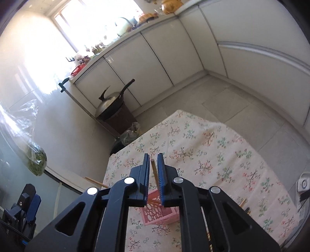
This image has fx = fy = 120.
Query: Along the viewing direction, how far away is pixel (149, 97)?
[A] 255 cm [B] 58 cm [C] 122 cm
Result: [C]
Query: distance from camera to the holder at pixel (158, 214)?
[A] 6 cm [B] 24 cm [C] 13 cm [D] 47 cm
Result: [B]
Query: Work out how far pixel (208, 64) is from the holder at pixel (158, 214).
[A] 83 cm [B] 121 cm
Result: [B]
Query: In terms of distance from the camera, by what margin does pixel (138, 144) exceed pixel (234, 166)?
[A] 60 cm [B] 27 cm [C] 13 cm
Result: [B]
